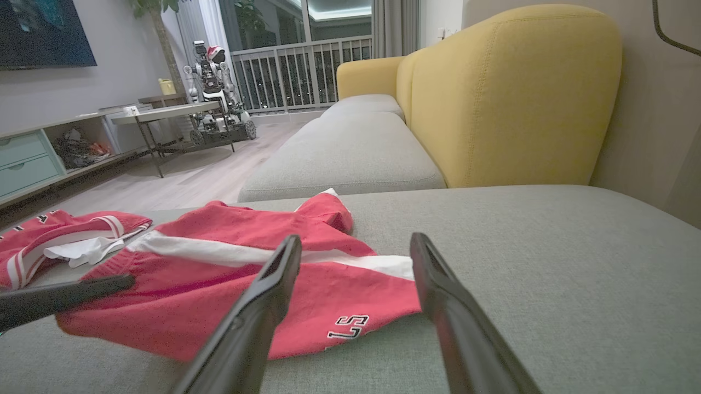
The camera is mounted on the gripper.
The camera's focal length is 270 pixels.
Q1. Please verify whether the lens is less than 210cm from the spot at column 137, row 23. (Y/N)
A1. N

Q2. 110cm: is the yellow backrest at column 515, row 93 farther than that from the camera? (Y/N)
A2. N

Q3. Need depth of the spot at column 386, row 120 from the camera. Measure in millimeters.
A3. 1283mm.

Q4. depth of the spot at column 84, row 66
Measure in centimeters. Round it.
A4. Maybe 222cm.

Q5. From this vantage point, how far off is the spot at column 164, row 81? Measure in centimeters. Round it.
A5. Maybe 283cm.

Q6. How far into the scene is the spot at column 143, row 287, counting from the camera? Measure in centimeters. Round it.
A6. 22cm from the camera.

